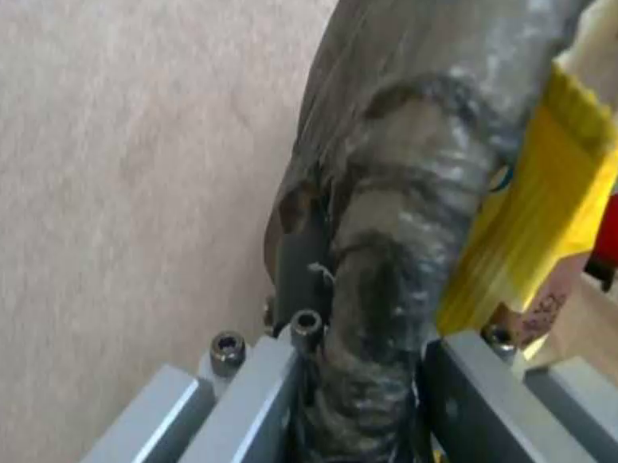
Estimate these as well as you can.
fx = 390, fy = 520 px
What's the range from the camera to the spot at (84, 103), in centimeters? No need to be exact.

41 centimeters

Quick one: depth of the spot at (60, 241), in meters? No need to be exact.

0.36 meters

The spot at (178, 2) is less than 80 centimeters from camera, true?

yep

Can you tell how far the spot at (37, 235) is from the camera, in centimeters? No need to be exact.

36 centimeters

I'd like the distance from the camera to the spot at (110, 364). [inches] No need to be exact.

14 inches

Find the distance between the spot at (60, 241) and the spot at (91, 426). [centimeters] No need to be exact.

14 centimeters

